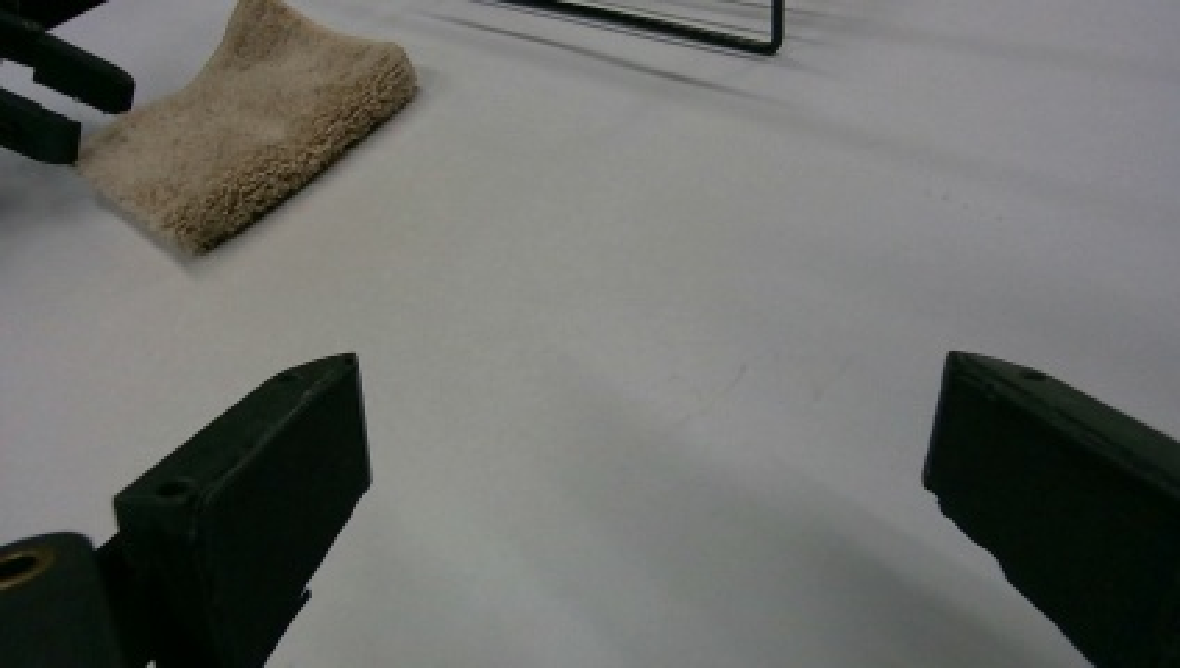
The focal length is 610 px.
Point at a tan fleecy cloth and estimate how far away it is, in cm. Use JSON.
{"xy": [210, 154], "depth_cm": 25.7}
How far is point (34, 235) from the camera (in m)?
0.29
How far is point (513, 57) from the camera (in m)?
0.28
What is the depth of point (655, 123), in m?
0.23
